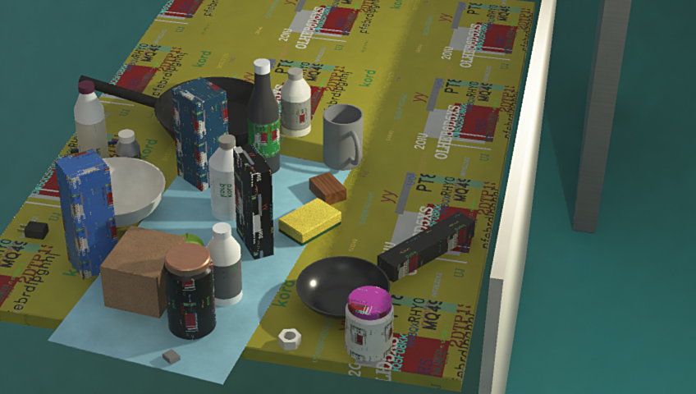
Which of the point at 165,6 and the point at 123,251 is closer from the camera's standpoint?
the point at 123,251

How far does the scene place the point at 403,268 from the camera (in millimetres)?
2231

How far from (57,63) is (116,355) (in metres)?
2.52

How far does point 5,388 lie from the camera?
311.4cm

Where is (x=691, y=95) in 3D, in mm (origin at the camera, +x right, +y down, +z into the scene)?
(1140, -336, 4290)

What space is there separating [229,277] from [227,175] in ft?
0.80

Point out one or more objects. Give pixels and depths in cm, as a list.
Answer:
- sponge [309, 222]: 232.0 cm
- nut [287, 342]: 207.6 cm

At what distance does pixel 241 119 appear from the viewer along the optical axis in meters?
2.65

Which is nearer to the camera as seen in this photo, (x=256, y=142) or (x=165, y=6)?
(x=256, y=142)

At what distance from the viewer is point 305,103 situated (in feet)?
8.43

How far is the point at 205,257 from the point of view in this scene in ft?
6.69

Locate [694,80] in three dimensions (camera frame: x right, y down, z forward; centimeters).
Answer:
(117.3, -39.3, 437.0)

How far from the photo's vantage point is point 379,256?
2.23 meters

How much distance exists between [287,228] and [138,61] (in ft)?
2.40

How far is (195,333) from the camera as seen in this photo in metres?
2.09

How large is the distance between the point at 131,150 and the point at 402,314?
63.4 cm

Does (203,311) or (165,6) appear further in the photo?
(165,6)

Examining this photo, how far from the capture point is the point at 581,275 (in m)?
3.50
